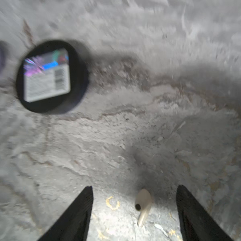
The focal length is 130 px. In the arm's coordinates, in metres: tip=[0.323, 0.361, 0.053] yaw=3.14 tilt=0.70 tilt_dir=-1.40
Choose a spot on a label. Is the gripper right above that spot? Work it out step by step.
Label: pixel (48, 76)
Going straight down, the gripper lands at: (142, 181)
Offset right in the image ≈ -0.101 m
Offset up in the image ≈ 0.102 m
Image right, in the arm's axes = (cos(yaw), sin(yaw)) = (cos(3.14), sin(3.14)) = (-1.000, 0.002)
Image up, in the arm's axes = (-sin(yaw), cos(yaw)) = (-0.002, -1.000)
Move = offset right × image right + offset up × image up = -0.101 × (-1.000, 0.002) + 0.102 × (-0.002, -1.000) = (0.101, -0.102) m
Goal = tip + move = (0.323, 0.361) + (0.101, -0.102) = (0.424, 0.259) m
Length of the move = √(0.101² + (-0.102)²) = 0.144 m
Lined up (within 0.02 m)? 0.144 ≥ 0.02, so no
